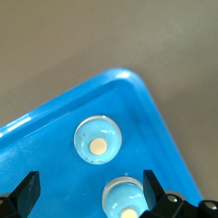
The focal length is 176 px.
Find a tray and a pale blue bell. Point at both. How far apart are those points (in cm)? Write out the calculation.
Tray: pixel (24, 150), depth ≈ 24.8 cm
Pale blue bell: pixel (97, 145), depth ≈ 20.9 cm
Offset in the image plane ≈ 10.6 cm
Depth offset = 24.8 - 20.9 = 3.9 cm
Total distance = √(offset in the image plane² + depth offset²) = √(10.6² + 3.9²) = 11.3 cm
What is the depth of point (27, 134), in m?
0.245
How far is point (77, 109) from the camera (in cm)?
24.6
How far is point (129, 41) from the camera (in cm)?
24.5
